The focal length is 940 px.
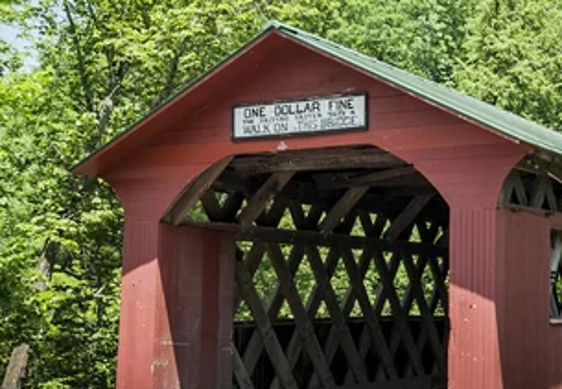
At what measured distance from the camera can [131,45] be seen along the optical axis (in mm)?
18132

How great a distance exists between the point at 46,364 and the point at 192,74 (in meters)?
6.34

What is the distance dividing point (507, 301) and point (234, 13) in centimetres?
1338

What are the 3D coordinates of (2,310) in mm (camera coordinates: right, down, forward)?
(-3952, 1665, 13777)

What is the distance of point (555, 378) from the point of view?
747cm

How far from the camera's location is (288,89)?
832 centimetres

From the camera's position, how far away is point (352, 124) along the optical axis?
7.85m

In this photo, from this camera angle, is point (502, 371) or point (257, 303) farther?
point (257, 303)

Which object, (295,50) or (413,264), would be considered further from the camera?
(413,264)

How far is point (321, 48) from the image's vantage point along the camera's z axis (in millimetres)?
7951

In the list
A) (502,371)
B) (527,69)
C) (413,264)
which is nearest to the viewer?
(502,371)

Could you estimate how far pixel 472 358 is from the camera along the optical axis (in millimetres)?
6781

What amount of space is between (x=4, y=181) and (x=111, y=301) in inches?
115

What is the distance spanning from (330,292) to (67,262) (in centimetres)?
1006

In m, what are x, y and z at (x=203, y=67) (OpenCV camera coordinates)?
(-1.55, -2.57, 19.52)

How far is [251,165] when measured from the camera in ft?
31.6

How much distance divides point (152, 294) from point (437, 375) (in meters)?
7.02

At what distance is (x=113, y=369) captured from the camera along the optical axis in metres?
17.8

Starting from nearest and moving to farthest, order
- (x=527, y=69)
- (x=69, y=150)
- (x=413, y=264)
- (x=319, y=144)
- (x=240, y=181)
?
(x=319, y=144), (x=240, y=181), (x=413, y=264), (x=69, y=150), (x=527, y=69)

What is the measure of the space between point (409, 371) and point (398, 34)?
17961mm

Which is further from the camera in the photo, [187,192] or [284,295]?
[284,295]

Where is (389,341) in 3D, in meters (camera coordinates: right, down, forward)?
(1.66, 2.25, 14.24)

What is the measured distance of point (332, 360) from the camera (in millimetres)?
13035
